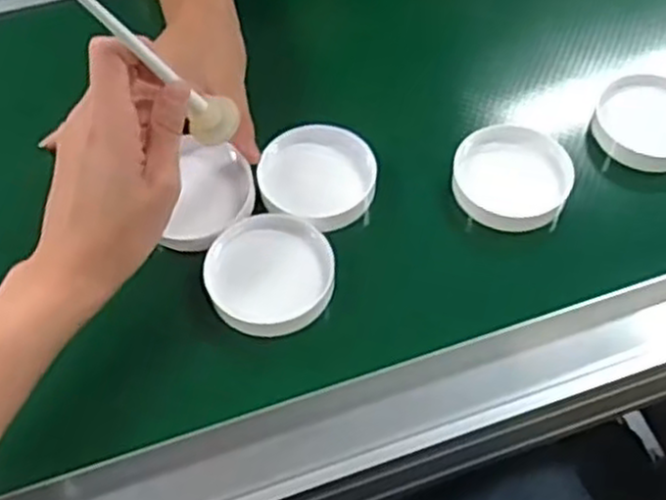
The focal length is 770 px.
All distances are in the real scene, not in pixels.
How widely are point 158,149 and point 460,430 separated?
0.228 metres

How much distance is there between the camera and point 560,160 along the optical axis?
52.5 cm

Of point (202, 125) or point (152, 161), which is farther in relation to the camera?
point (202, 125)

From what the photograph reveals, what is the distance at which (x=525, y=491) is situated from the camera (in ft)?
1.600

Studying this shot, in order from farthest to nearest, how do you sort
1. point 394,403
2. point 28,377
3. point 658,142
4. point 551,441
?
point 658,142, point 551,441, point 394,403, point 28,377

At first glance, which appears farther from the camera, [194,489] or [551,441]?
[551,441]

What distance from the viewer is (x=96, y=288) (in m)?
0.411

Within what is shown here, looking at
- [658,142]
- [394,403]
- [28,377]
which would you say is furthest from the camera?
[658,142]

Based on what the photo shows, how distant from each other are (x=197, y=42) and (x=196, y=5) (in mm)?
42

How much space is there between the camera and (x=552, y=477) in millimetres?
504

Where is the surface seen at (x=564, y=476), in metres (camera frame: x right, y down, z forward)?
(0.155, 0.152, 0.514)

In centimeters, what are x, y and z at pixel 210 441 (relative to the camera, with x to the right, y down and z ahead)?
(-6.8, 10.6, 43.3)

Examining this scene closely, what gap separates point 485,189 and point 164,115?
21.8cm

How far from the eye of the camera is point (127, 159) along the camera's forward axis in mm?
408

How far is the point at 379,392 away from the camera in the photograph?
44.0 cm

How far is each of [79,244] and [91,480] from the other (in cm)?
12.7

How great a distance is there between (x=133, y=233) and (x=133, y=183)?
0.026m

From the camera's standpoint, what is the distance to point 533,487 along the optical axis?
49.2 centimetres

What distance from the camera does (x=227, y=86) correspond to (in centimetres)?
52.1

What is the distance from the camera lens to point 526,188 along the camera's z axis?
0.516 m

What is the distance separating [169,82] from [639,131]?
1.071 feet

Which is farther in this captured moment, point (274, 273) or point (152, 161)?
point (274, 273)

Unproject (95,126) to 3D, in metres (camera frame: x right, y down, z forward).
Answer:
(-0.122, -0.063, 0.403)
